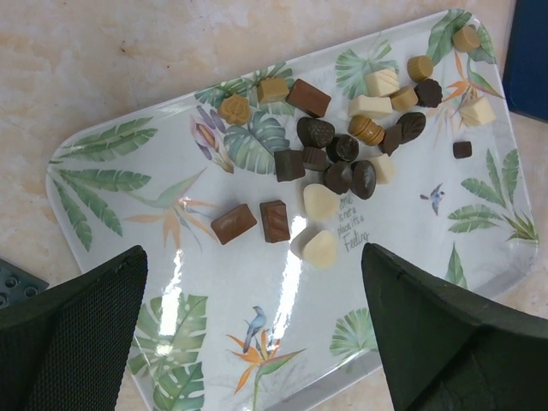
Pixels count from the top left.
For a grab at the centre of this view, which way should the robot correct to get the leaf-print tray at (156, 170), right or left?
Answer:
left
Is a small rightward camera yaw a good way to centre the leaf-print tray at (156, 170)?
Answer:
no
